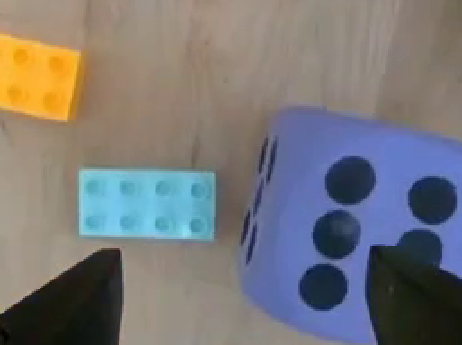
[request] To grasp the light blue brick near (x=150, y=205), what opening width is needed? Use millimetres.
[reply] Roughly 32 mm.
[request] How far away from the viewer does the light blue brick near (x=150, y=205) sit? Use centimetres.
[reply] Roughly 26.8 cm.
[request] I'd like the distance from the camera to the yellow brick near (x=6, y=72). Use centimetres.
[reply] Roughly 25.3 cm.
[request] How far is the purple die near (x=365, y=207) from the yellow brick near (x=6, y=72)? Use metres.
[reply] Roughly 0.160 m.
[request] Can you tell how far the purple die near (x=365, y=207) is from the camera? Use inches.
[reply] Roughly 7.7 in.
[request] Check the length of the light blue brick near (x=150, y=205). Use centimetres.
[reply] Roughly 6.3 cm.
